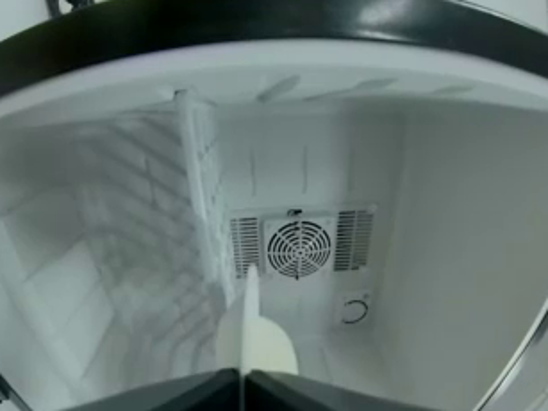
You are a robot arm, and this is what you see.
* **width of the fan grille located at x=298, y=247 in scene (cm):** 8
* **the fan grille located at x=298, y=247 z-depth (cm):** 32
